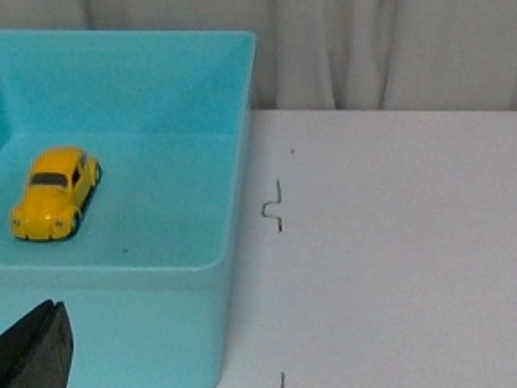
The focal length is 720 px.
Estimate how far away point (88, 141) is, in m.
0.640
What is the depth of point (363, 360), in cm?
43.6
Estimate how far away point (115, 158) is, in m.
0.623
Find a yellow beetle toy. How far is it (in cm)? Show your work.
Position in the image: (54, 193)
Edge pixels: (37, 242), (74, 148)
Apparent size = √((74 − 37)² + (242 − 148)²) = 101 px
Real size ≈ 7.9 cm
Depth = focal length × real size / apparent size = 720 × 7.9 / 101 = 56.3 cm
